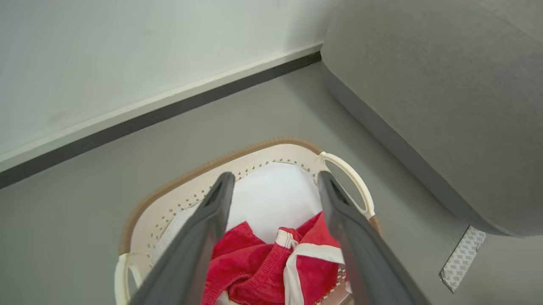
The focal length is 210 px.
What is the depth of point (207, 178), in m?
0.30
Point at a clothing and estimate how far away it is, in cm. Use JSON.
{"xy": [258, 267], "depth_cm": 27.1}
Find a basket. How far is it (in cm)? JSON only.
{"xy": [177, 195], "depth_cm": 28.6}
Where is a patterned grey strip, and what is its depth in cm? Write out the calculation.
Position in the image: (462, 259)
Endpoints: (452, 252), (471, 264)
Apparent size = √((471 − 452)² + (264 − 252)²) = 22 px
Physical size ≈ 4.8 cm
Depth = focal length × physical size / apparent size = 210 × 4.8 / 22 = 45.8 cm
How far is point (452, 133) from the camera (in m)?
0.34
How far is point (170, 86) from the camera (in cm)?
44.4
